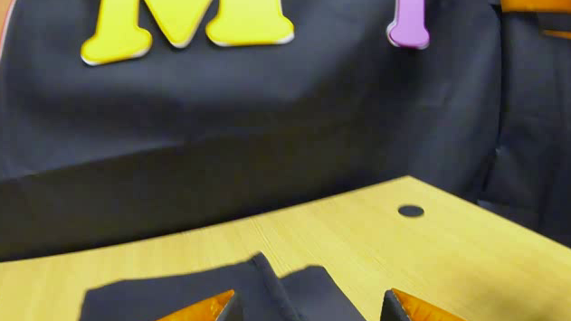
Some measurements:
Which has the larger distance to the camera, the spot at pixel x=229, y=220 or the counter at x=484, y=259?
The spot at pixel x=229, y=220
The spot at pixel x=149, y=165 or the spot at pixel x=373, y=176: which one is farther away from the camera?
The spot at pixel x=373, y=176
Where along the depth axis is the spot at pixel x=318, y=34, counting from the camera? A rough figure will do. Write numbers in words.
Eighteen inches
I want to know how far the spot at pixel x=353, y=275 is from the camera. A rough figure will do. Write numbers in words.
Fourteen inches
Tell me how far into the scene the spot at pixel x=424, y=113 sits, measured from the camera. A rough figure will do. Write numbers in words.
Twenty-five inches
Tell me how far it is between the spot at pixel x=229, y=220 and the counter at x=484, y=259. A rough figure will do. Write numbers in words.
Eighteen inches
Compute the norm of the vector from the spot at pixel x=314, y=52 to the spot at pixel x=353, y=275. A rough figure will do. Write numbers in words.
Sixteen inches
